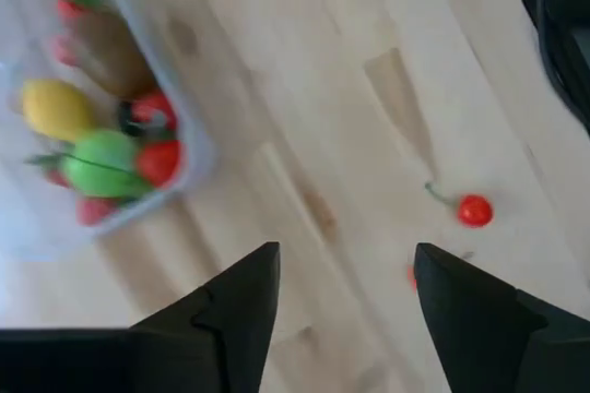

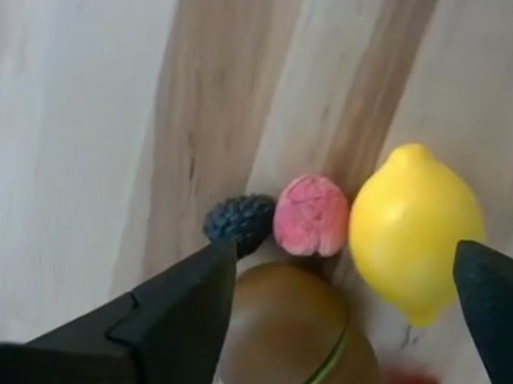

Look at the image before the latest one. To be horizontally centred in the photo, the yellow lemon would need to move right.
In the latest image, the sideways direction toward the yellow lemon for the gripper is right.
